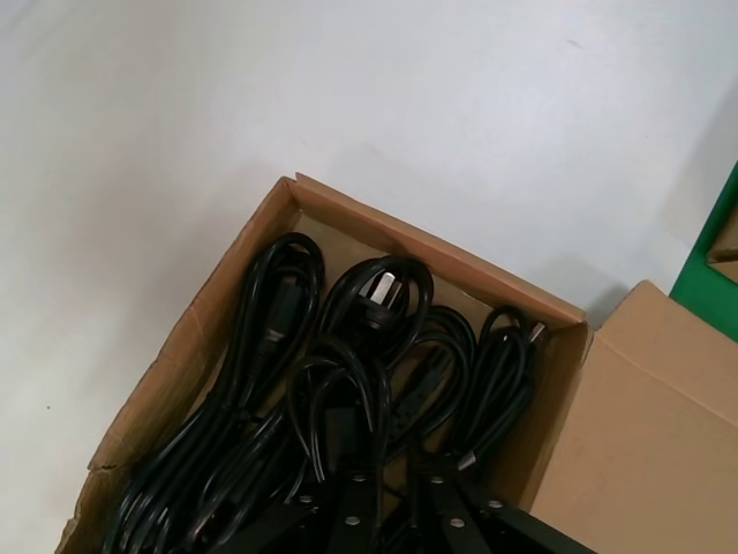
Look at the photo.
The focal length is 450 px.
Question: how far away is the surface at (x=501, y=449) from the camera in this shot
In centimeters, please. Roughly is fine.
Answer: Roughly 25 cm.

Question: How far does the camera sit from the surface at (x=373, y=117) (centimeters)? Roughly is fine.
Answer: Roughly 31 cm from the viewpoint.

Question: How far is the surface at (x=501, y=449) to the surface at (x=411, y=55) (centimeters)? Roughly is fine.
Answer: 26 cm or so.

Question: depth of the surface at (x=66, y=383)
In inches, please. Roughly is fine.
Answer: Estimated at 11 in.

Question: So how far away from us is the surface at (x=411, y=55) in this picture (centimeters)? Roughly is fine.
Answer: About 32 cm from the camera.

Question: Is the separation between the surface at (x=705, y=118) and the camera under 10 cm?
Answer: No

